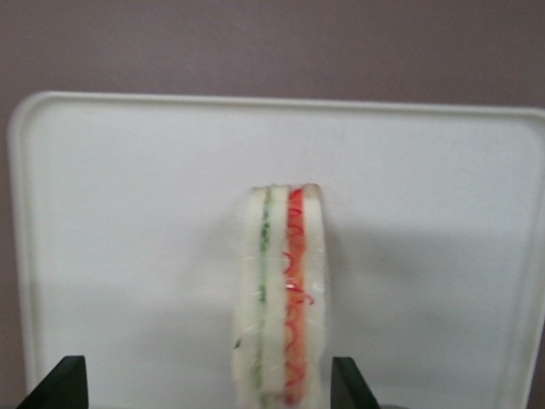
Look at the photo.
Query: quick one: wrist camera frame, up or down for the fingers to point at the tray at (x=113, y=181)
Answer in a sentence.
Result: As shown by the wrist cam, the gripper reaches the tray at (x=113, y=181) in aim by moving up.
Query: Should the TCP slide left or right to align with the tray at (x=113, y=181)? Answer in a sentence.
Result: The side of the gripper that the tray at (x=113, y=181) is on is the left.
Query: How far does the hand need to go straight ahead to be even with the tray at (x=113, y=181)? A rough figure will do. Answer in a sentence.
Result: The axial distance from the jaws to the tray at (x=113, y=181) is 155 millimeters.
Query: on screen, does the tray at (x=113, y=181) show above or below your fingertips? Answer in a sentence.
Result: The tray at (x=113, y=181) appears above the fingertips in the image.
